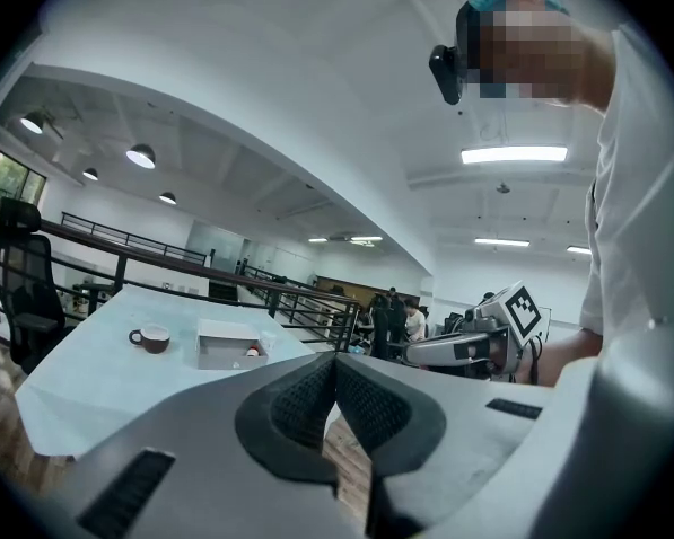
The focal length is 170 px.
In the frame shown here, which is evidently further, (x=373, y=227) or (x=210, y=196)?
(x=210, y=196)

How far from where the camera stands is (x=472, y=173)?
2349mm

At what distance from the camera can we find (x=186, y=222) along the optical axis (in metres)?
4.747

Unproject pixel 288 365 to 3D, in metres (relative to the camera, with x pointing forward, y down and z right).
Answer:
(0.088, 0.056, -0.028)

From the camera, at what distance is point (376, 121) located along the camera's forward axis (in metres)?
2.107

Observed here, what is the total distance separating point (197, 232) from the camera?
5128mm

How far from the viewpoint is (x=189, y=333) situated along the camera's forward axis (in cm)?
57.3

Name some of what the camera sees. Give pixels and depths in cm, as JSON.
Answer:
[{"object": "box", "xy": [230, 346], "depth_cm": 59.0}]

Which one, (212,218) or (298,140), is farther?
(212,218)

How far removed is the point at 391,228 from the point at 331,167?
1509 mm

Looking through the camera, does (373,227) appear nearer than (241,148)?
Yes

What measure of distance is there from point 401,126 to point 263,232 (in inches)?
236.59

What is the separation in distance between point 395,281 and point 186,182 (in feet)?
25.957

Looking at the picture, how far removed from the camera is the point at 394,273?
5.633 meters

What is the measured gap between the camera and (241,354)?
0.594m

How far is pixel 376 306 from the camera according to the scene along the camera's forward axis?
1.602 meters

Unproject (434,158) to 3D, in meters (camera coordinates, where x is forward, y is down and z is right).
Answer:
(2.458, -1.953, 1.706)

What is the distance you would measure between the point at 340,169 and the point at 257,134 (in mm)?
1042
